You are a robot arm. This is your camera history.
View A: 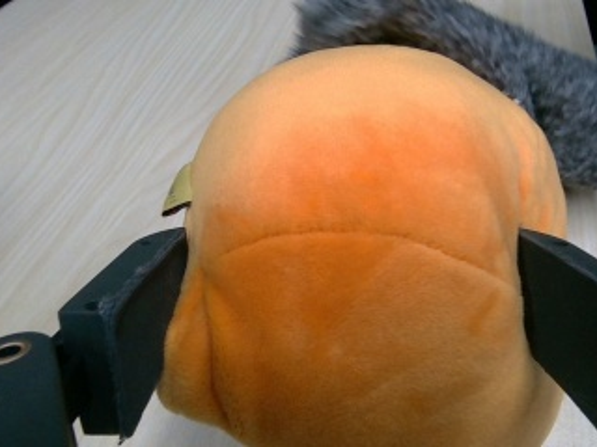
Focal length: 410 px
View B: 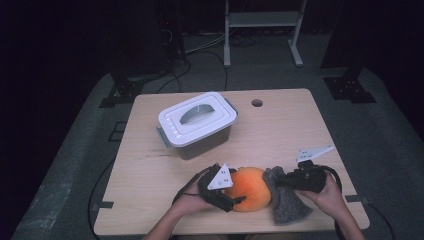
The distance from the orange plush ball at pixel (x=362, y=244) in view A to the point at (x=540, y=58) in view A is 0.143 meters.
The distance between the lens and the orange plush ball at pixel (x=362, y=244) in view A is 0.066 meters.
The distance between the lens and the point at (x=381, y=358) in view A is 0.066 meters.
